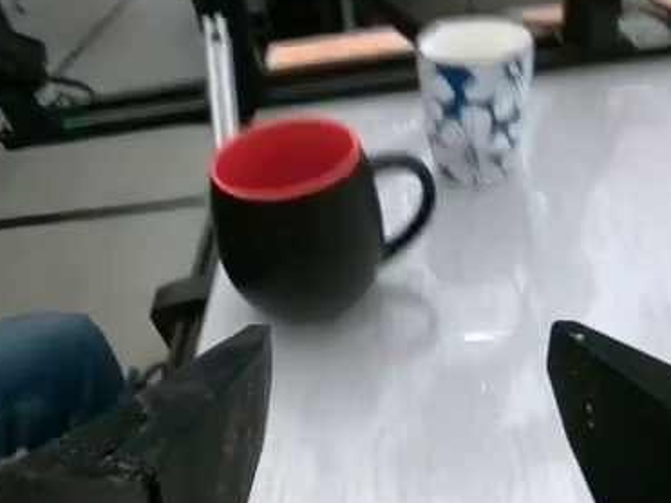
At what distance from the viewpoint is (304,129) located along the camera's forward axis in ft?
1.163

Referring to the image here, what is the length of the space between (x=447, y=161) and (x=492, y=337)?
0.164m

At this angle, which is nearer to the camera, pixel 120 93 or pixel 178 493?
pixel 178 493

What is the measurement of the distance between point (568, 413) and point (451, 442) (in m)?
0.213

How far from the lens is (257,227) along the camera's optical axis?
307 millimetres

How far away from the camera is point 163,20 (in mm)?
3434

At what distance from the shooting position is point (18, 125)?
63.6 cm

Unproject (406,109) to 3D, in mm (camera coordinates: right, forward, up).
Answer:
(69, 568, 138)

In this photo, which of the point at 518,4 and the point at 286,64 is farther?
the point at 518,4

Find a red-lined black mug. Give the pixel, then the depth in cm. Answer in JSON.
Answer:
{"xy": [304, 205], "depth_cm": 30.0}

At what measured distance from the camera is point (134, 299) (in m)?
1.792

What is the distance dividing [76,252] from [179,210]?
14.74 inches

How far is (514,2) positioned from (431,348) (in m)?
2.900

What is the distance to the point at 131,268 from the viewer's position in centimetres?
191.5

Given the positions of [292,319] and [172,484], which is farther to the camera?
[292,319]

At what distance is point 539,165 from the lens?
0.464 m

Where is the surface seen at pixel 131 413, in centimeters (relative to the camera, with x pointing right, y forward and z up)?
(-2.4, 7.0, -1.9)

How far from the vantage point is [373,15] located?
1.804 ft
